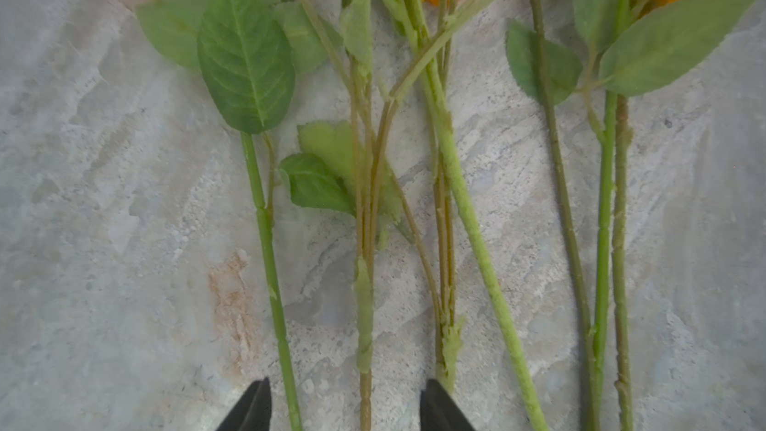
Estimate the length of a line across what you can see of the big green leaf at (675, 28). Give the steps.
Real span ≈ 3.1 cm
Endpoints: (661, 7), (699, 63)
Apparent span = √((699 − 661)² + (63 − 7)²) = 68 px
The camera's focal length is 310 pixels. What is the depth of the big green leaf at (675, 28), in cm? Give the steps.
Depth = focal length × real span / apparent span = 310 × 3.1 / 68 = 14.1 cm
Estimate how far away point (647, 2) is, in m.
0.168
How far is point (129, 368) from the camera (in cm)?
13.8
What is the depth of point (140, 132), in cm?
15.1
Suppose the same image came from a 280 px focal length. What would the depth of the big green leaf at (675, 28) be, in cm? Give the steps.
Depth = focal length × real span / apparent span = 280 × 3.1 / 68 = 12.8 cm
